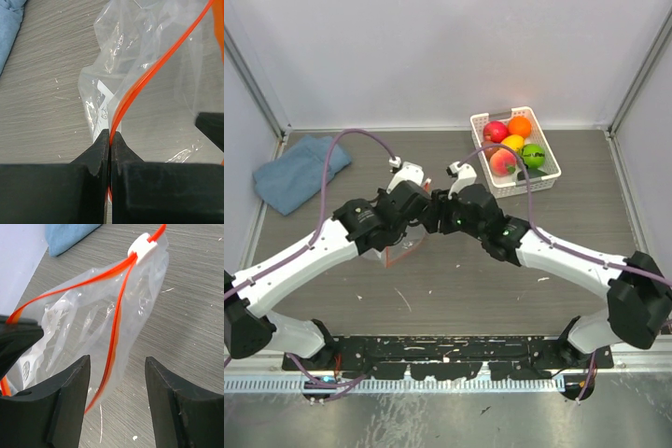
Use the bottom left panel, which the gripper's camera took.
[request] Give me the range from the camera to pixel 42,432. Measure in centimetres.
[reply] Its depth is about 6.3cm.
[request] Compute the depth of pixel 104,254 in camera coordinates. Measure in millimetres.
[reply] 445mm.
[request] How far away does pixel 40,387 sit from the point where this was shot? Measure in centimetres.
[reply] It's about 8.5cm away.
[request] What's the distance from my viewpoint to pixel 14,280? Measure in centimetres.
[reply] Maybe 59.9cm.
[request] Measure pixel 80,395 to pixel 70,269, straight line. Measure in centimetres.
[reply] About 44.5cm, straight-line.
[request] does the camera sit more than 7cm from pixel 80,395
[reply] yes
